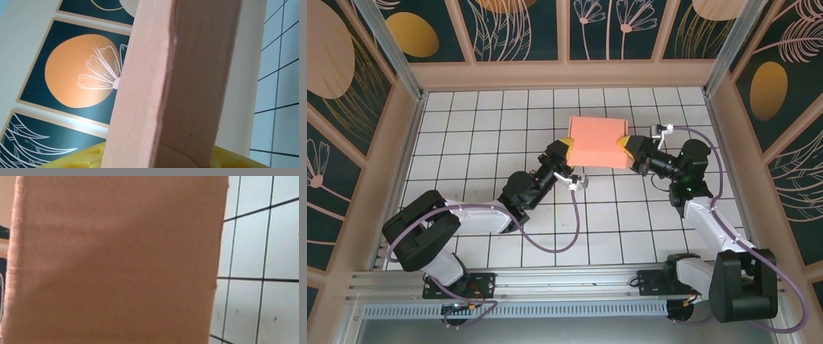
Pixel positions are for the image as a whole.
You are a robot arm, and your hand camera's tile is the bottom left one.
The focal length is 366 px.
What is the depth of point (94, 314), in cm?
7.5
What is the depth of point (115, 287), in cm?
7.5
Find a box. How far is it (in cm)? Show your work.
Location: (111, 254)
Edge pixels: (7, 264), (215, 285)
Apparent size = sqrt((215 - 7)**2 + (285 - 264)**2) = 209 px
Real size ~ 4.3 cm
Distance from the camera = focal length * real size / apparent size = 366 * 4.3 / 209 = 7.5 cm
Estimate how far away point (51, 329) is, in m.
0.074
